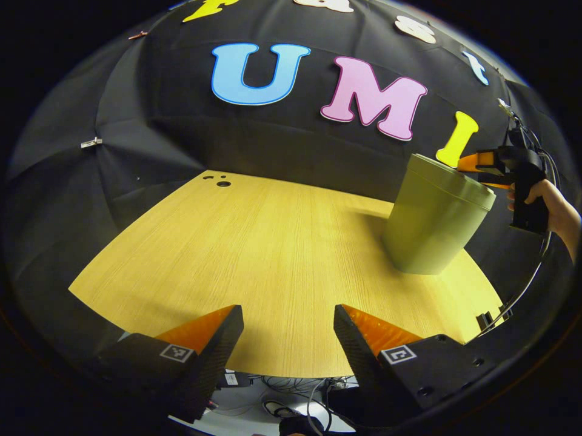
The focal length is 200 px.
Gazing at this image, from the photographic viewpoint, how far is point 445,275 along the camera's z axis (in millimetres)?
410

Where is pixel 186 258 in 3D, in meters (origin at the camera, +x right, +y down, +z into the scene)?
(-0.210, 0.091, 0.343)

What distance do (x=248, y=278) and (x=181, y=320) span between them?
0.151 metres

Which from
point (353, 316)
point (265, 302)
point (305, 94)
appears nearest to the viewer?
point (353, 316)

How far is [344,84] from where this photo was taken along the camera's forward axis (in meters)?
0.476

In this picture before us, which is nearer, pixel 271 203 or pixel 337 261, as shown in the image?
pixel 337 261

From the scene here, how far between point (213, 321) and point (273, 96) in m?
0.676

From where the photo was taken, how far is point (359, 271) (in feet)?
1.302

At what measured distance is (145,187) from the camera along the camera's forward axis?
634 millimetres

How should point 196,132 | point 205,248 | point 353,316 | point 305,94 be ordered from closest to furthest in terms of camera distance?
point 353,316
point 205,248
point 305,94
point 196,132

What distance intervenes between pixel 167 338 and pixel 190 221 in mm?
426

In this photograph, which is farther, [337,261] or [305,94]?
[305,94]

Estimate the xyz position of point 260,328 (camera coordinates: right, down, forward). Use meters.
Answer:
(-0.045, 0.188, 0.245)

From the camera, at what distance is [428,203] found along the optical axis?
32.6 centimetres

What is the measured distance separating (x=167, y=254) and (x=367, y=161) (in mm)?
709

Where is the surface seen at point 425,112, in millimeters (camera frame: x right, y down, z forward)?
(493, -442, 480)

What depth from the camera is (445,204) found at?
0.288m

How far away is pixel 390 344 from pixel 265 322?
0.748 ft

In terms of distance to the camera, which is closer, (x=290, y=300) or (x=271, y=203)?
(x=290, y=300)

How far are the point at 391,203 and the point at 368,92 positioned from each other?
0.556 meters

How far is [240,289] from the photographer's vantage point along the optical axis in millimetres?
309

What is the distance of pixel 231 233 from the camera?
44.5 cm

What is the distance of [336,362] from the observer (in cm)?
20.2
